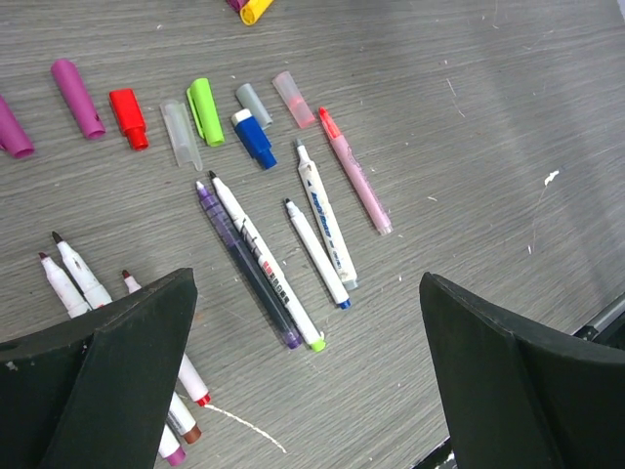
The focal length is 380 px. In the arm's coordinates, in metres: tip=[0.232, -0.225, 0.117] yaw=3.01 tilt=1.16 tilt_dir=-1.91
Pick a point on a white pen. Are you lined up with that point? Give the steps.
White pen: pixel (303, 227)
Spot straight below the gripper: (237, 295)
Error right in the picture ≈ 0.040 m
Error up in the picture ≈ 0.047 m
Picture right, in the arm's axes = (cos(yaw), sin(yaw)) = (cos(3.01), sin(3.01)) = (-0.991, 0.131)
Picture up, in the arm's axes = (-sin(yaw), cos(yaw)) = (-0.131, -0.991)
Move = error right · picture right + error up · picture up = 0.040 · (-0.991, 0.131) + 0.047 · (-0.131, -0.991) = (-0.046, -0.041) m
New position = tip + move = (0.232, -0.225) + (-0.046, -0.041) = (0.186, -0.266) m
Distance to move = √((-0.046)² + (-0.041)²) = 0.062 m
Lined up (within 0.02 m)? 0.062 ≥ 0.02, so no
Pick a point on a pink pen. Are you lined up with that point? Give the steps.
Pink pen: pixel (378, 215)
Spot straight below the gripper: (237, 295)
Error right in the picture ≈ 0.100 m
Error up in the picture ≈ 0.063 m
Picture right, in the arm's axes = (cos(yaw), sin(yaw)) = (cos(3.01), sin(3.01)) = (-0.991, 0.131)
Picture up, in the arm's axes = (-sin(yaw), cos(yaw)) = (-0.131, -0.991)
Move = error right · picture right + error up · picture up = 0.100 · (-0.991, 0.131) + 0.063 · (-0.131, -0.991) = (-0.107, -0.049) m
New position = tip + move = (0.232, -0.225) + (-0.107, -0.049) = (0.125, -0.274) m
Distance to move = √((-0.107)² + (-0.049)²) = 0.118 m
Lined up (within 0.02 m)? 0.118 ≥ 0.02, so no
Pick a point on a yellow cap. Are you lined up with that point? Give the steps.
Yellow cap: pixel (250, 15)
Spot straight below the gripper: (237, 295)
Error right in the picture ≈ -0.006 m, after correcting for the viewing angle (in raw pixels, the point is right of the landing spot)
Error up in the picture ≈ 0.192 m
Picture right, in the arm's axes = (cos(yaw), sin(yaw)) = (cos(3.01), sin(3.01)) = (-0.991, 0.131)
Picture up, in the arm's axes = (-sin(yaw), cos(yaw)) = (-0.131, -0.991)
Move = error right · picture right + error up · picture up = -0.006 · (-0.991, 0.131) + 0.192 · (-0.131, -0.991) = (-0.019, -0.191) m
New position = tip + move = (0.232, -0.225) + (-0.019, -0.191) = (0.213, -0.416) m
Distance to move = √((-0.019)² + (-0.191)²) = 0.192 m
Lined up (within 0.02 m)? 0.192 ≥ 0.02, so no
